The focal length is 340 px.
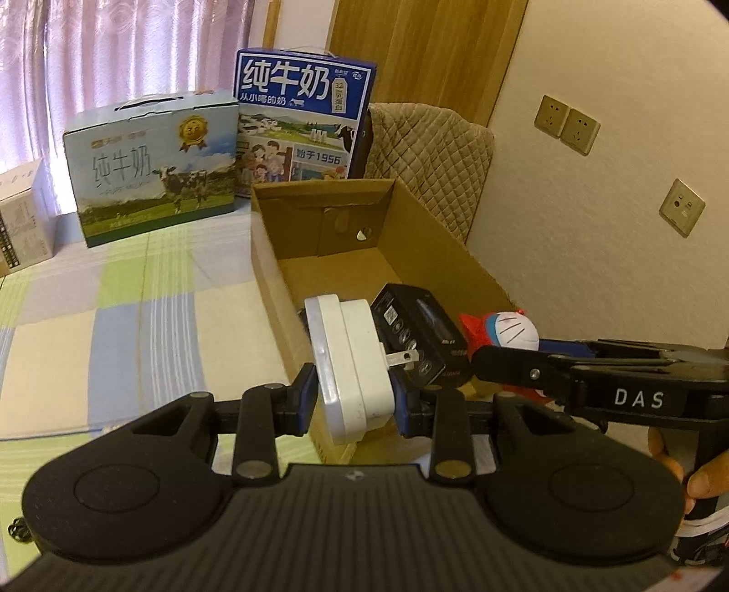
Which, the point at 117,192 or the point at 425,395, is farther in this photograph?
the point at 117,192

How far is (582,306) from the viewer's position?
0.696 metres

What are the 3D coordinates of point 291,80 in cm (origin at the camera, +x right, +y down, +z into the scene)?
(-10.1, -32.9, 45.4)

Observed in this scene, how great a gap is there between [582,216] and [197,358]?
80.8cm

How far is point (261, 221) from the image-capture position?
344 mm

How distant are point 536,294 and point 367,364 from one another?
833 mm

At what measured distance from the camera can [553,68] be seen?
23.26 inches

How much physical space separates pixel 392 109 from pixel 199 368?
1.933ft

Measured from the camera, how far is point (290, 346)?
30.0 centimetres

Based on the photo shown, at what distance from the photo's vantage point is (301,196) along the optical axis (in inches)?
17.11

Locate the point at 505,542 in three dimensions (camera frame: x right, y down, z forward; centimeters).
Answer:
(2.4, 4.0, 4.0)

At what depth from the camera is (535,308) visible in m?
0.826

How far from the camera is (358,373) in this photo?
129 millimetres

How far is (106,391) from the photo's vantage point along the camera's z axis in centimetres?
28.8

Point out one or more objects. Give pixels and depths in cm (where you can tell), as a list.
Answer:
- figurine (510, 330): 17.6 cm
- black product box (419, 337): 36.0 cm
- open cardboard box (269, 273)
- checked cloth (114, 319): 35.7 cm
- white plug adapter (351, 364): 13.0 cm

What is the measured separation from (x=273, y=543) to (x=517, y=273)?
3.092ft

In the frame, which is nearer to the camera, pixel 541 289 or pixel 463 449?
pixel 463 449

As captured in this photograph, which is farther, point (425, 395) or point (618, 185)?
point (618, 185)
